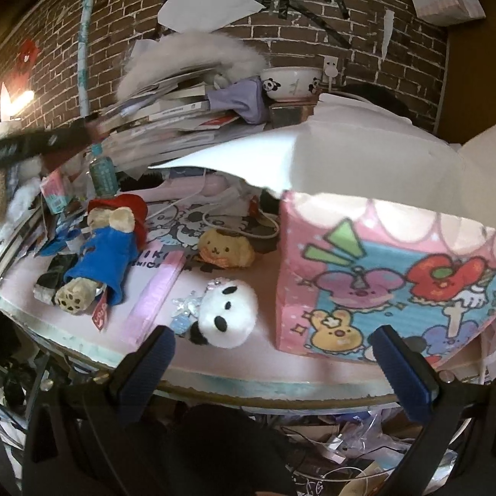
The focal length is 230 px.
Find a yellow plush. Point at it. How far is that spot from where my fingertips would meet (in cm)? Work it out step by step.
Where the fingertips would meet: at (276, 323), depth ≈ 12.9 cm
Yellow plush: at (227, 252), depth ≈ 22.6 cm
Ahead = object depth - fingertip depth = 22.6 - 12.9 = 9.7 cm
Right of the fingertips ≈ -4.7 cm
Down from the fingertips ≈ -4.3 cm
Straight-line distance = sqrt(ahead^2 + right^2 + down^2) = sqrt(9.7^2 + (-4.7)^2 + (-4.3)^2) = 11.6 cm
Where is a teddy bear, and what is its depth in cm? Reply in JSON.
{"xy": [115, 221], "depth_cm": 18.3}
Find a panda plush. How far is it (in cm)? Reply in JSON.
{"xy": [229, 307], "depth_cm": 17.2}
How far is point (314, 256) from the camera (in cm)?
9.8
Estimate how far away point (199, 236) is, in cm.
28.1
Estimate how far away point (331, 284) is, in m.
0.11
